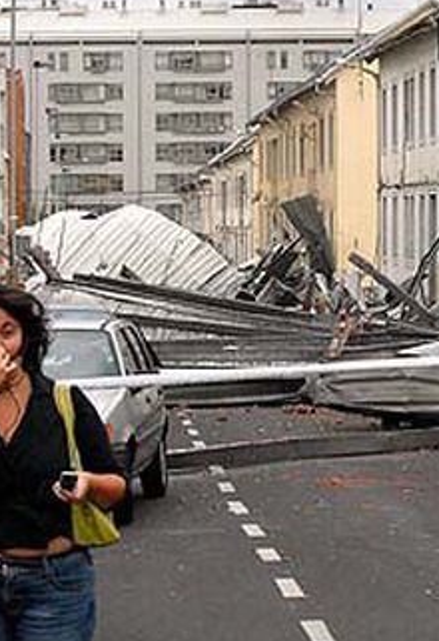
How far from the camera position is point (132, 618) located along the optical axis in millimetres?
11081

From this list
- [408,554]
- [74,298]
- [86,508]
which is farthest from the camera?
[74,298]

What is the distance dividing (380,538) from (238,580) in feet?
6.93

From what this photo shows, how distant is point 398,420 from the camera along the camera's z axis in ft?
74.4

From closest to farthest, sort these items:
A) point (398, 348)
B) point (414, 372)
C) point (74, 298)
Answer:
point (414, 372) → point (398, 348) → point (74, 298)

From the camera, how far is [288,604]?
11.5m

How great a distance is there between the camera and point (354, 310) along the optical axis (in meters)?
38.3

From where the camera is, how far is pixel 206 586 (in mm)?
12235

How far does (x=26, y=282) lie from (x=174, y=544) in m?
28.6

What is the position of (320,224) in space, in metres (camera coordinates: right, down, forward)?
(2.51, -2.39, 52.14)

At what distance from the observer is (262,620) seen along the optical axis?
10974mm

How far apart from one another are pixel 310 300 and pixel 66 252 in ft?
37.0

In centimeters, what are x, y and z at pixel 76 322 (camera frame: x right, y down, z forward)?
(-121, 2, 1781)

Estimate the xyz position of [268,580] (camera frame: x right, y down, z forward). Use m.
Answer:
(0.29, 1.54, 12.42)

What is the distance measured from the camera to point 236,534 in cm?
1466

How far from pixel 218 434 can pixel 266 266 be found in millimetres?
28777

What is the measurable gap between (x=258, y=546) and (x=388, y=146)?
3968 cm

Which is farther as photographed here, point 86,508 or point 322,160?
point 322,160

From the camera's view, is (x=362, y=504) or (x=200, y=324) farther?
(x=200, y=324)

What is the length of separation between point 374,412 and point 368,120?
36.6 m

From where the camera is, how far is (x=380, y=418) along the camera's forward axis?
22815mm

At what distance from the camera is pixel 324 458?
19992 mm
